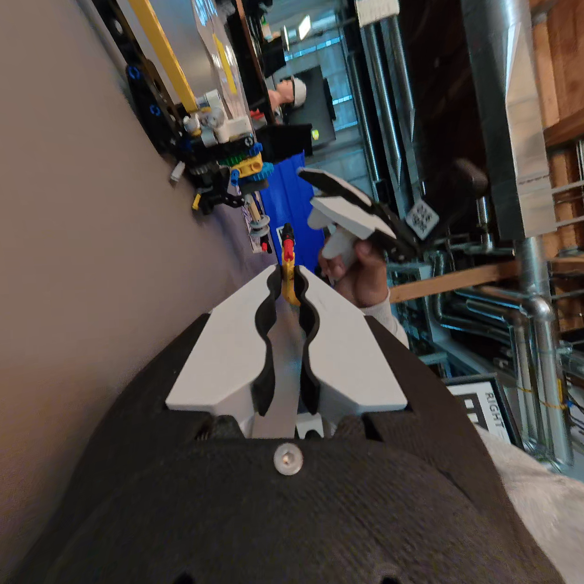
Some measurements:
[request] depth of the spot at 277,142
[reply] That's 229.1 cm.
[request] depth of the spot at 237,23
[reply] That's 170.8 cm.
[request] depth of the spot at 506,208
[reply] That's 229.7 cm.
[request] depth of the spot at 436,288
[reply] That's 281.3 cm.
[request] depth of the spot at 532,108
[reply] That's 203.9 cm.
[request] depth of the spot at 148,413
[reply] That's 6.2 cm.
